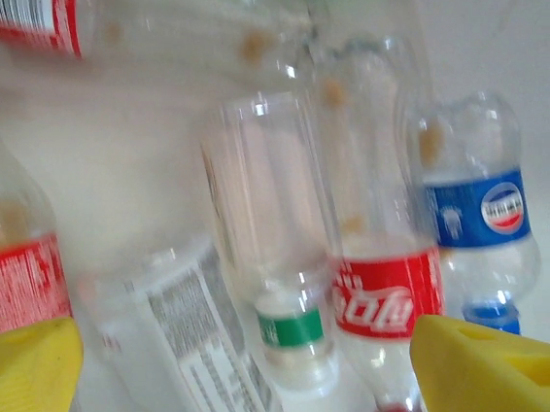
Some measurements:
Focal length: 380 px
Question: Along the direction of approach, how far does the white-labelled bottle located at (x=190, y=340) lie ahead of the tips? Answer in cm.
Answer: About 5.2cm

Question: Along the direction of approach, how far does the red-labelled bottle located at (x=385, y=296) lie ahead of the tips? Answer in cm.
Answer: About 9.3cm

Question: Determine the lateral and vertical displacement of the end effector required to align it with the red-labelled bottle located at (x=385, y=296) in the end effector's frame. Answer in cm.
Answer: Right 7.6cm; down 6.7cm

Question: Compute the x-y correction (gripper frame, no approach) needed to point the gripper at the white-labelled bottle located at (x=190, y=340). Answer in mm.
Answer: Left 23mm; down 57mm

